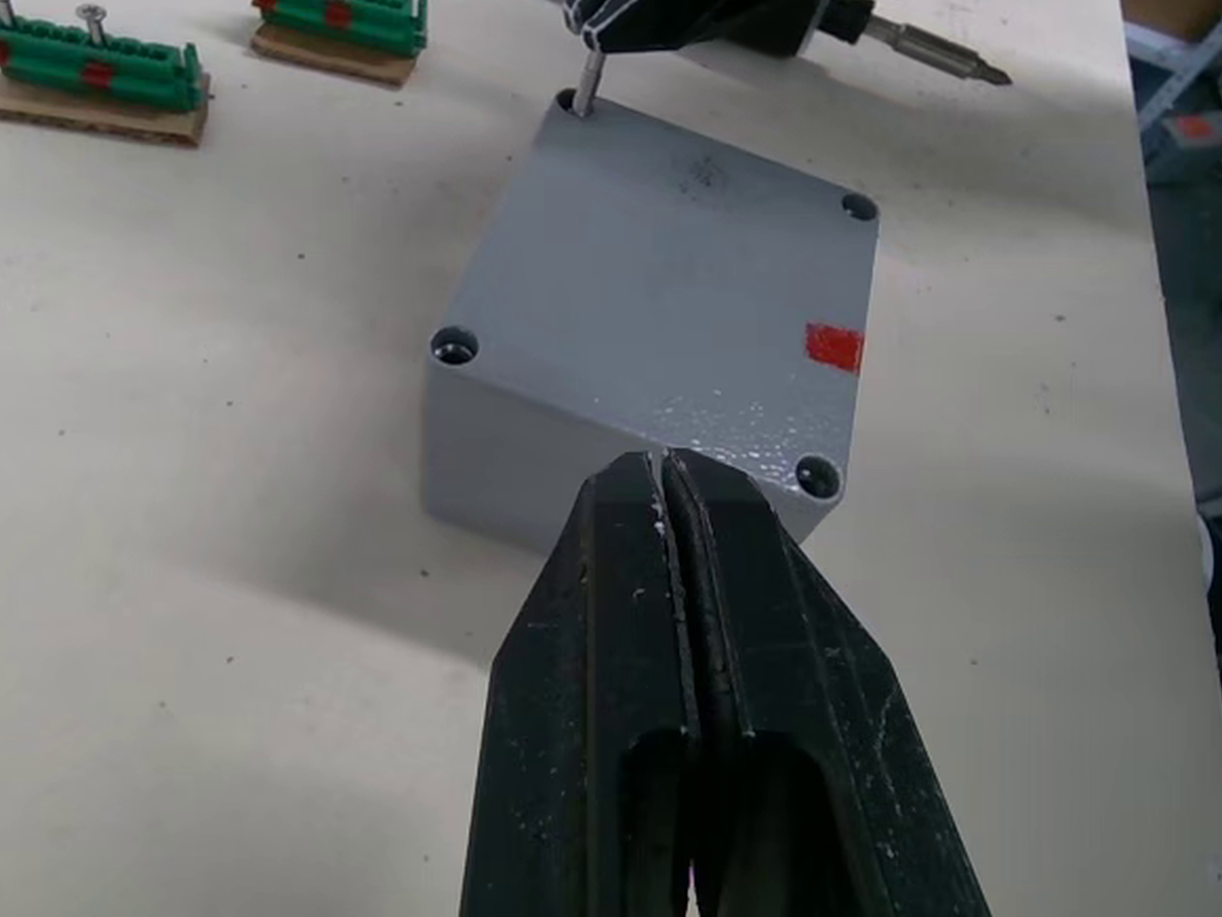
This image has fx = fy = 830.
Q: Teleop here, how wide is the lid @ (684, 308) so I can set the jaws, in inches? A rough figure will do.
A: Around 3 inches, I'd say.
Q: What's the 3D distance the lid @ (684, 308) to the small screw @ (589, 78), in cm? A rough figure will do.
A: About 5 centimetres, straight-line.
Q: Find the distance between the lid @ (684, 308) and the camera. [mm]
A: Roughly 143 millimetres from the viewpoint.
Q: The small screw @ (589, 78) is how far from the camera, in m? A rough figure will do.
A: Its depth is about 0.16 metres.
